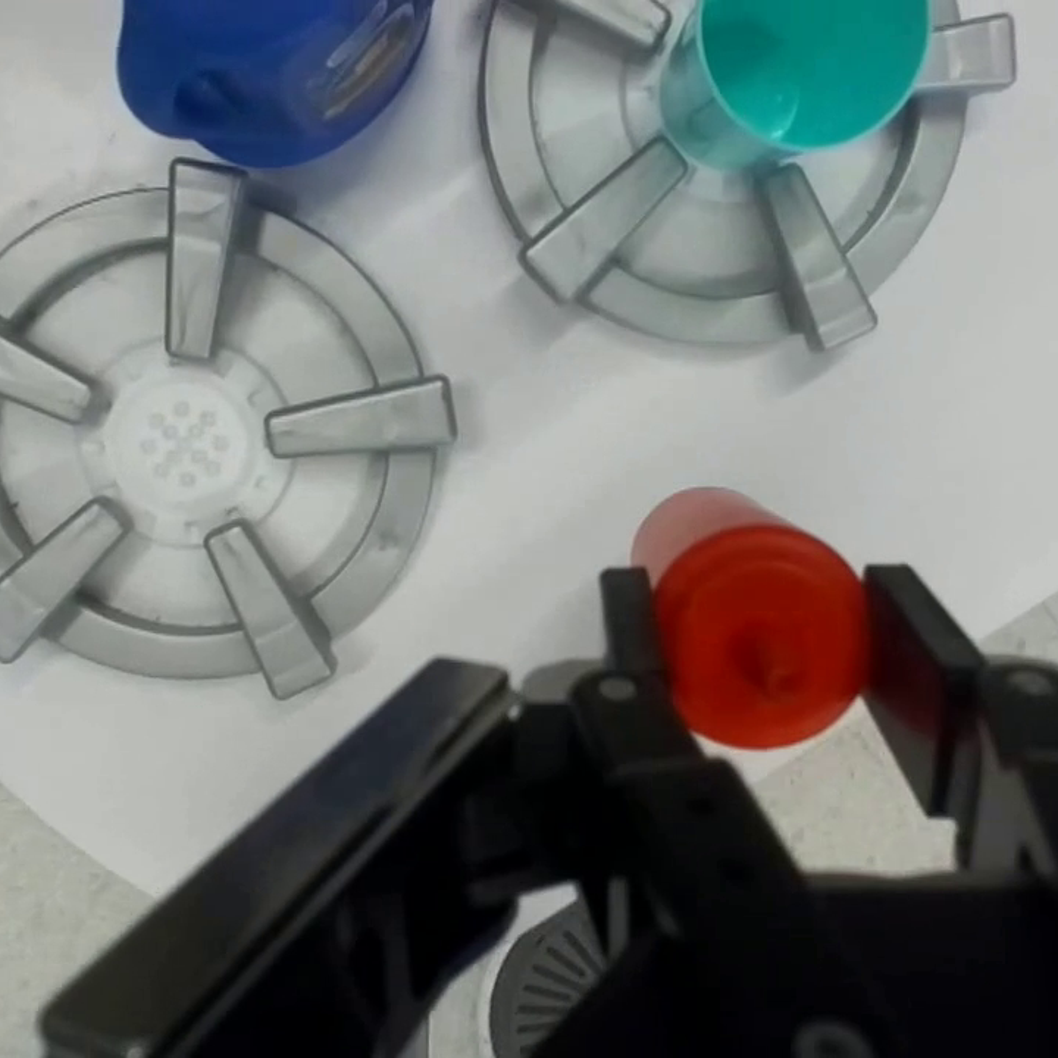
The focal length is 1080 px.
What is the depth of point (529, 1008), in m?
0.825
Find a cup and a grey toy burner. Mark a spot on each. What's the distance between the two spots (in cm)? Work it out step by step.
Cup: pixel (791, 71), depth ~ 26.2 cm
Grey toy burner: pixel (190, 416), depth ~ 28.5 cm
Offset across the image ~ 17.4 cm
Depth offset = 28.5 - 26.2 = 2.3 cm
Distance = sqrt(offset across the image**2 + depth offset**2) = sqrt(17.4**2 + 2.3**2) = 17.6 cm
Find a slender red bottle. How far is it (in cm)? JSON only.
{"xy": [758, 589], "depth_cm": 16.4}
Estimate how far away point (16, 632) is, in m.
0.279
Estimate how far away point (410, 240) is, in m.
0.292
